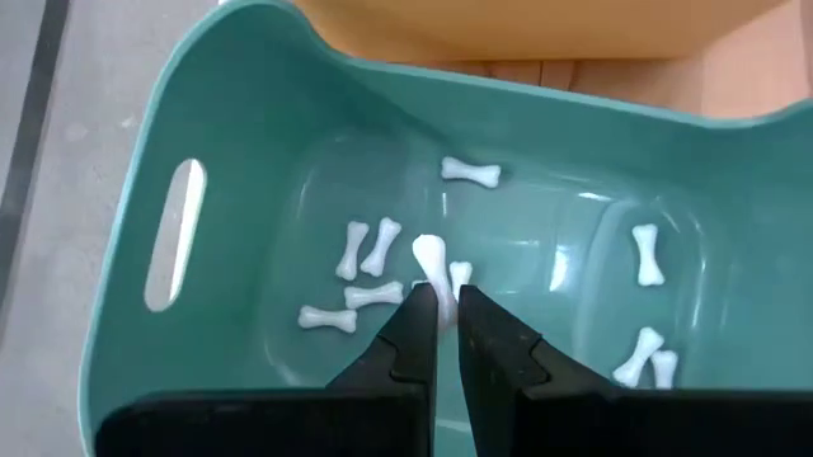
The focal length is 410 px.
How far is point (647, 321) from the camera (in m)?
0.166
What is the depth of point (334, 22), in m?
0.141
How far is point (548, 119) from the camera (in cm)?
14.4
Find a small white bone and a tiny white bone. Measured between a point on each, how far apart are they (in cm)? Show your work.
Small white bone: pixel (314, 317), depth ≈ 17.6 cm
Tiny white bone: pixel (357, 227), depth ≈ 17.7 cm
Gap across the image ≈ 4.3 cm
Depth gap = 17.7 - 17.6 = 0.1 cm
Total distance = √(gap across the image² + depth gap²) = √(4.3² + 0.1²) = 4.3 cm
